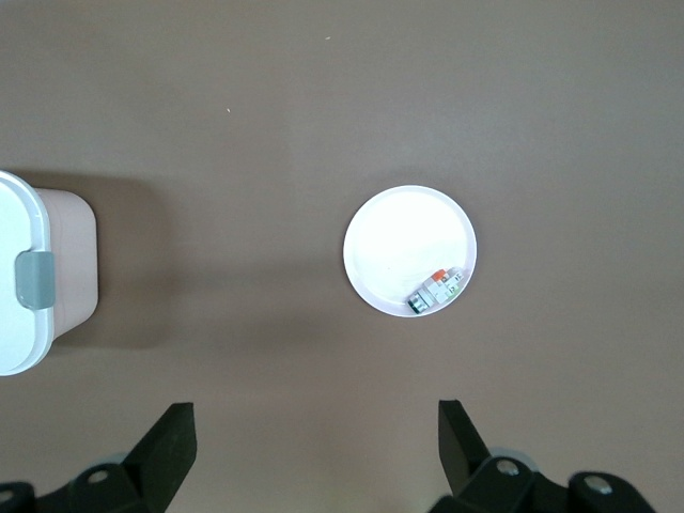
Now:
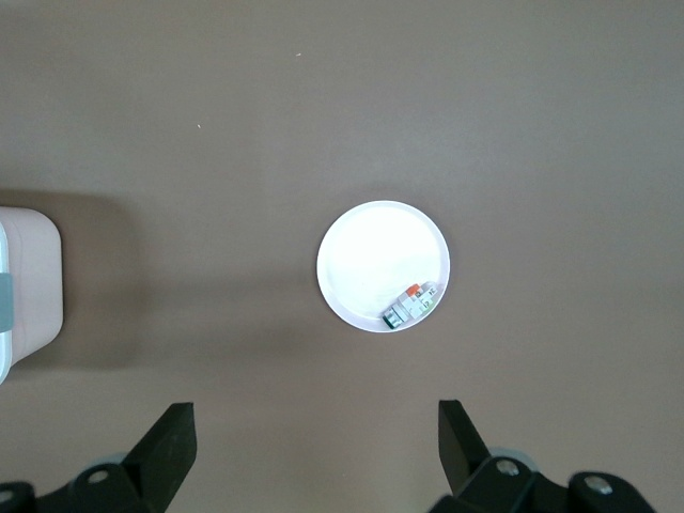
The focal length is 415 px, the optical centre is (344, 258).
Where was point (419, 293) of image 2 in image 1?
[445, 278]
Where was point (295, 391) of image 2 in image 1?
[320, 373]
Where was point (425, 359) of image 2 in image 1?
[450, 345]
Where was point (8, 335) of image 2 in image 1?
[50, 311]
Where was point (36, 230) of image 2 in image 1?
[74, 212]
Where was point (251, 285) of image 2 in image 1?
[278, 269]
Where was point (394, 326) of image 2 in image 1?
[420, 311]
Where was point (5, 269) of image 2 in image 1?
[47, 248]
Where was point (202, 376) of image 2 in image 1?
[230, 357]
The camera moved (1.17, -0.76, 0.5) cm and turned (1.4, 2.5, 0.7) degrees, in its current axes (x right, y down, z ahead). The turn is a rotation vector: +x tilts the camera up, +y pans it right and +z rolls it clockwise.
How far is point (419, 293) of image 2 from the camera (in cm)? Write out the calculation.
Same point in image 1: (445, 278)
Lens distortion: small
With the camera's turn undone = (445, 278) rotated by (-1.4, -2.5, -0.7) degrees = (426, 287)
Shift in x = 426 - 419 = 7 px, too small to triangulate
Estimated depth ≈ 56.9 cm
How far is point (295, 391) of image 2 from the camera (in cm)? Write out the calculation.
Same point in image 1: (320, 373)
Lens distortion: small
With the camera's turn undone = (320, 373) rotated by (-1.4, -2.5, -0.7) degrees = (303, 385)
Shift in x = 303 - 295 = 8 px, too small to triangulate
Estimated depth ≈ 61.2 cm
